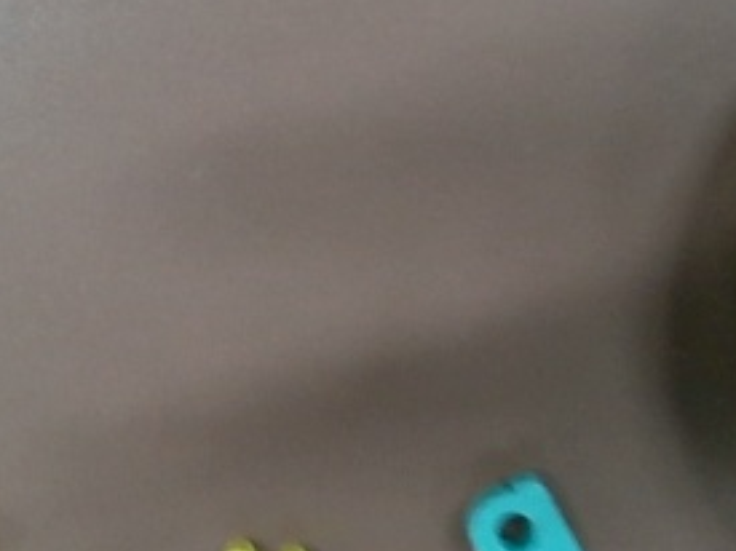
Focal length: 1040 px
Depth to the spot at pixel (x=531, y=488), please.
28.0 centimetres
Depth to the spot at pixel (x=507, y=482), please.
28.5 centimetres
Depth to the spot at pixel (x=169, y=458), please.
27.4 centimetres
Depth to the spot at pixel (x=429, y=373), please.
27.8 centimetres
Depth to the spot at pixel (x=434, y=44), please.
26.0 centimetres
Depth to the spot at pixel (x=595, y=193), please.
27.3 centimetres
